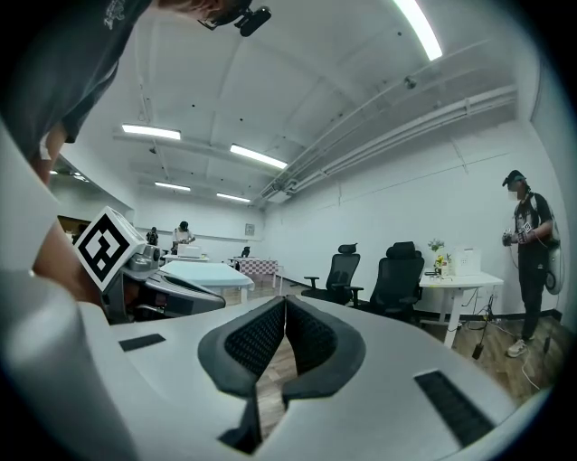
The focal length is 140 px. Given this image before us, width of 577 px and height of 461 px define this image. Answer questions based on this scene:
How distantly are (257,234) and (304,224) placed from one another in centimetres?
274.0

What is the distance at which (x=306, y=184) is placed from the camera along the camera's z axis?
134.44 inches

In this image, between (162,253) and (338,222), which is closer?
(338,222)

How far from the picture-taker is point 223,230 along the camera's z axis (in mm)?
5219

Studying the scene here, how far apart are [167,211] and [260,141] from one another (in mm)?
4256

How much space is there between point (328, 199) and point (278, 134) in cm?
192.4

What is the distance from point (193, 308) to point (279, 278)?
14.809 feet

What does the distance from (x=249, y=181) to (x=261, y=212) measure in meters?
1.833

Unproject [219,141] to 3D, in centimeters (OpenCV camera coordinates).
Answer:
(-171.7, -221.4, 282.9)

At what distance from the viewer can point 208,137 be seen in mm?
2682

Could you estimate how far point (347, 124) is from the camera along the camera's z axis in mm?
2257

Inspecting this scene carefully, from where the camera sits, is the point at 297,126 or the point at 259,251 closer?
the point at 297,126

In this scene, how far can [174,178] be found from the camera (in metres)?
3.779

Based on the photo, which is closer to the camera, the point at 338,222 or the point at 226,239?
the point at 338,222

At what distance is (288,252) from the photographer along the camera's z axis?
4.360 m

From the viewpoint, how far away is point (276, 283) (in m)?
3.860

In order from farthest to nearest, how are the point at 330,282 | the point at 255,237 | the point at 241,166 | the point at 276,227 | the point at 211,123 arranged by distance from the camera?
the point at 255,237 → the point at 276,227 → the point at 241,166 → the point at 211,123 → the point at 330,282

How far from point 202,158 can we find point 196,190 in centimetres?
166.5

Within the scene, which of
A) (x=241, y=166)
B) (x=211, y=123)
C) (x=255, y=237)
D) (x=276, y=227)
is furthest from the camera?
(x=255, y=237)

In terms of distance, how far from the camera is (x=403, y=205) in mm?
1815

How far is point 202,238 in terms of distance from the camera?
4780 mm

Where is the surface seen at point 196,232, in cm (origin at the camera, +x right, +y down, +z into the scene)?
(-350.0, 9.6, 466.0)

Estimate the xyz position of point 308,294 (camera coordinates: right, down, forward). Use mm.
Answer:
(263, 824, 1673)
